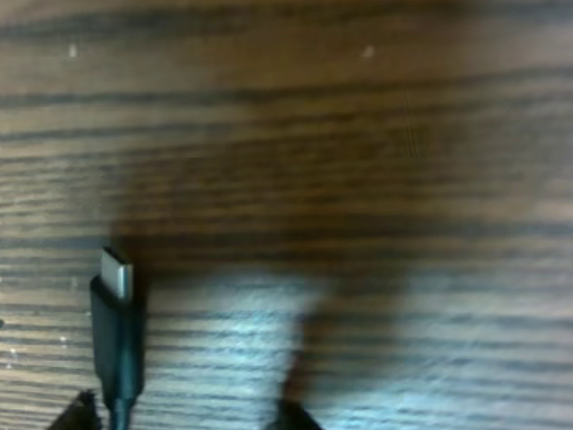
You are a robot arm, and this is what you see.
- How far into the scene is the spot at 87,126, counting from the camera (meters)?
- It's about 0.076 m away.
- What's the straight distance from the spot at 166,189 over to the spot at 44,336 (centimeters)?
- About 4.3 cm.
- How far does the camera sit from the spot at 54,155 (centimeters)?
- About 7.8 cm from the camera.
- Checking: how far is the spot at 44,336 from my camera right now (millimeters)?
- Estimated at 94 mm.
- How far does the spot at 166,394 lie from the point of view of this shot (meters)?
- Maybe 0.099 m.
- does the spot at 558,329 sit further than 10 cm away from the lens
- nope
